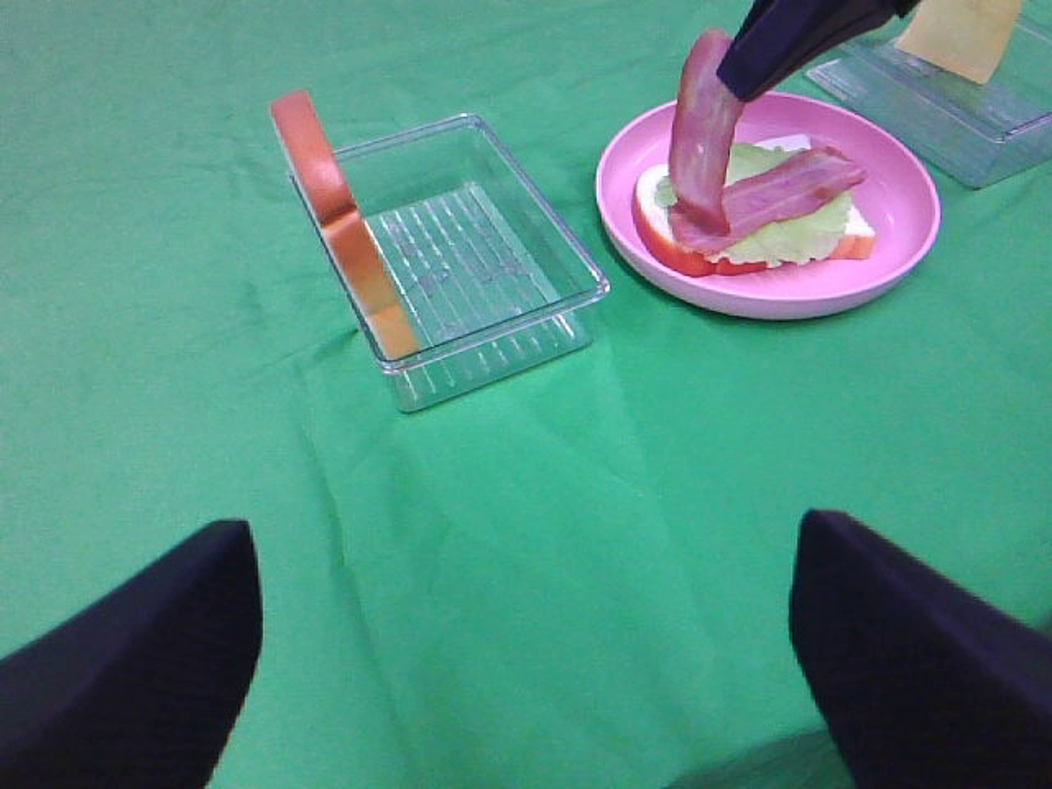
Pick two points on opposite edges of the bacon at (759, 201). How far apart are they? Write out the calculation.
True span ≈ 12.6 cm
Edges: (676, 237), (852, 162)
Span in pixels = √((852 − 676)² + (237 − 162)²) = 191 px
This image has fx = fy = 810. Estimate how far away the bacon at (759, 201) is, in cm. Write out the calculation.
Distance = focal length × true span ÷ span in pixels = 810 × 12.6 ÷ 191 = 53.4 cm
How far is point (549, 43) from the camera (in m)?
0.699
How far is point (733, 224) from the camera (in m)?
0.487
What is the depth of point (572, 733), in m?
0.337
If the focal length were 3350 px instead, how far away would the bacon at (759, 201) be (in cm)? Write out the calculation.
Distance = focal length × true span ÷ span in pixels = 3350 × 12.6 ÷ 191 = 221.0 cm
